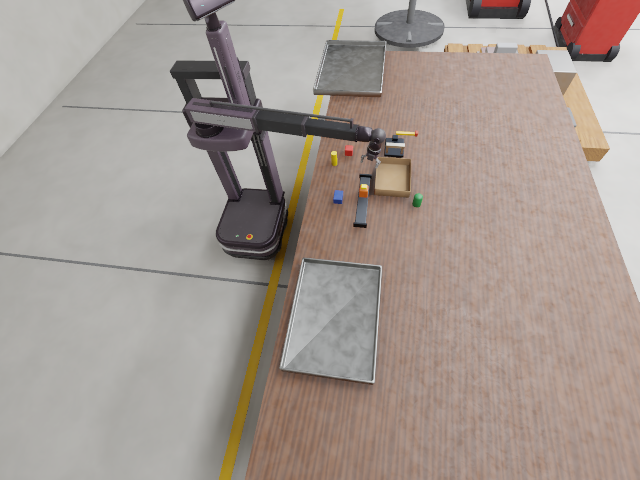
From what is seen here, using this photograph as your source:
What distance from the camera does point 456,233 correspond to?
179.9cm

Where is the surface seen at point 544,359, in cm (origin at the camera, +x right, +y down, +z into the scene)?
(94.0, 50.0, 143.3)

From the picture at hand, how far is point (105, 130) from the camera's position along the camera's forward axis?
3.820 meters

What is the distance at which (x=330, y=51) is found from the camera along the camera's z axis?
283.2 centimetres

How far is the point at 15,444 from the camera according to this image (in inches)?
84.55

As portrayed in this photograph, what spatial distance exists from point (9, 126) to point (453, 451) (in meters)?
5.028

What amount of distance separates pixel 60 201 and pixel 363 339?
329.3 cm

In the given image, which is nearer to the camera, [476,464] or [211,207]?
[476,464]

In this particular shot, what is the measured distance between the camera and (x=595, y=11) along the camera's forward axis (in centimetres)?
357.8

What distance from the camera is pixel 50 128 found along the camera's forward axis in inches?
153.59

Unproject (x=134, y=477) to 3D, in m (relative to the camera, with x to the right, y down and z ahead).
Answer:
(-1.091, 1.397, 2.013)

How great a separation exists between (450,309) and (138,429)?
2.030 metres

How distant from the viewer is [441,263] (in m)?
1.708

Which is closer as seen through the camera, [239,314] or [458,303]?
[458,303]

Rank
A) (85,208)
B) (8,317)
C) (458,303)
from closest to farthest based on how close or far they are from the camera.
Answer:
(458,303), (8,317), (85,208)

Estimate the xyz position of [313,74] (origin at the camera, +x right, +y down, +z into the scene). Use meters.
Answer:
(-0.079, -2.015, 4.169)

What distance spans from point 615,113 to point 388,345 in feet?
12.325

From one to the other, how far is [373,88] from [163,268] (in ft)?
7.089

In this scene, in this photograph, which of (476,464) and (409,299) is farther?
(409,299)

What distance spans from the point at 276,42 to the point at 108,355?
423.5 centimetres

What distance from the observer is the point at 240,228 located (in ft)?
8.598

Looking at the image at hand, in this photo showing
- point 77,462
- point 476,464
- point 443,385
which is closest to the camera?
point 476,464

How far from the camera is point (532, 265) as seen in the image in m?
1.672
